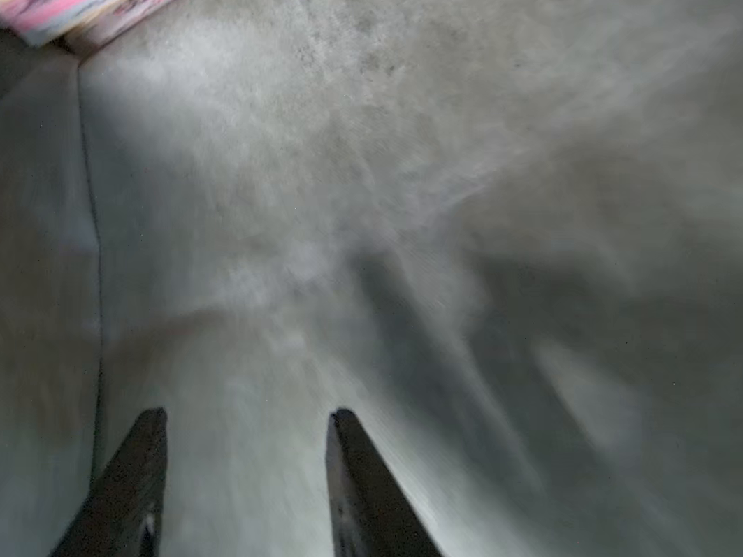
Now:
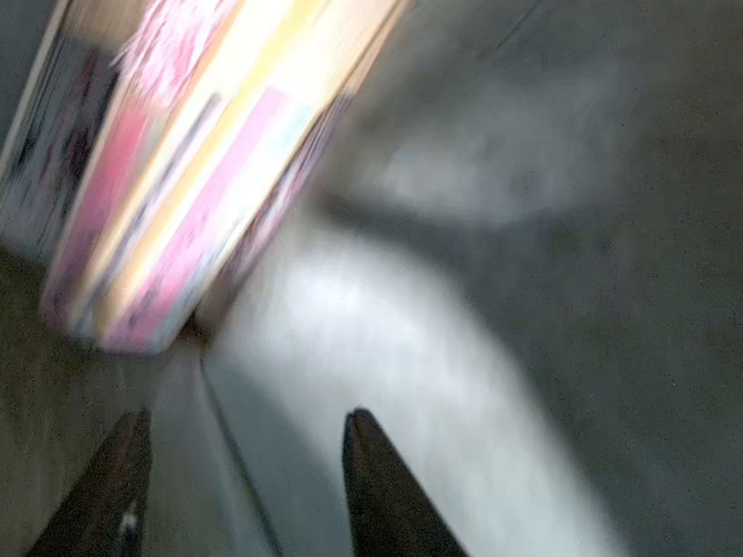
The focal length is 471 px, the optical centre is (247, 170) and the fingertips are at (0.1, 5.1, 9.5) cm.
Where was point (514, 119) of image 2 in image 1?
out of view
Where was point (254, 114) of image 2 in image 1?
out of view
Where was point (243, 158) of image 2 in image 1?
out of view
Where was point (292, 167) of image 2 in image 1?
out of view
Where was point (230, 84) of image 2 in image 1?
out of view
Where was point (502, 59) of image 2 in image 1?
out of view
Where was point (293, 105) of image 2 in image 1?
out of view
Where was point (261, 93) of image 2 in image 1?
out of view
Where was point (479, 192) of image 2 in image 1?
[340, 19]
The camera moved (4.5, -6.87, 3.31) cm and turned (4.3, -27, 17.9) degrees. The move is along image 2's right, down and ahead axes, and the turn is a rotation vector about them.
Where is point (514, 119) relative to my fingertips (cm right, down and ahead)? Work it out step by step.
In image 1: out of view, so can't triangulate
Depth ≈ 12.5 cm
Right of the camera = (x − centre x) × depth ÷ focal length = (514 − 247) × 12.5 ÷ 471 = 7.1 cm
Down from the camera = (y − centre y) × depth ÷ focal length = (119 − 170) × 12.5 ÷ 471 = -1.4 cm
Offset = (right, down, depth) − fingertips = (7.1, -1.4, 12.5) − (0.1, 5.1, 9.5) = (7.0, -6.5, 3.0) cm
If I closed now, would that point be between the fingertips? no
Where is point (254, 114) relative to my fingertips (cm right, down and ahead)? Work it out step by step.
In image 1: out of view, so can't triangulate
Depth ≈ 14.7 cm
Right of the camera = (x − centre x) × depth ÷ focal length = (254 − 247) × 14.7 ÷ 471 = 0.2 cm
Down from the camera = (y − centre y) × depth ÷ focal length = (114 − 170) × 14.7 ÷ 471 = -1.7 cm
Offset = (right, down, depth) − fingertips = (0.2, -1.7, 14.7) − (0.1, 5.1, 9.5) = (0.1, -6.8, 5.2) cm
If I closed now, would that point be between the fingertips? no
